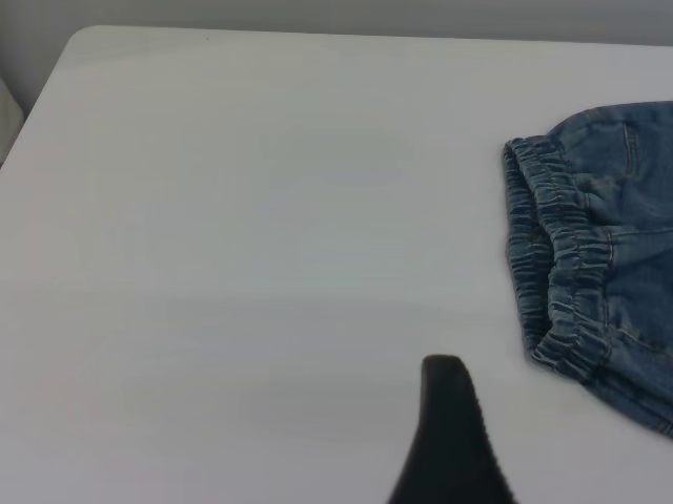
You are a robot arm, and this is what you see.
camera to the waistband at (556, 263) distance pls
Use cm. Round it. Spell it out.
fifty-one centimetres

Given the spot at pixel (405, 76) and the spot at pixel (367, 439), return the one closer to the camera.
the spot at pixel (367, 439)

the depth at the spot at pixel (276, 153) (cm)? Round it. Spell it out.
sixty-one centimetres

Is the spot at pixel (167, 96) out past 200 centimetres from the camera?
no

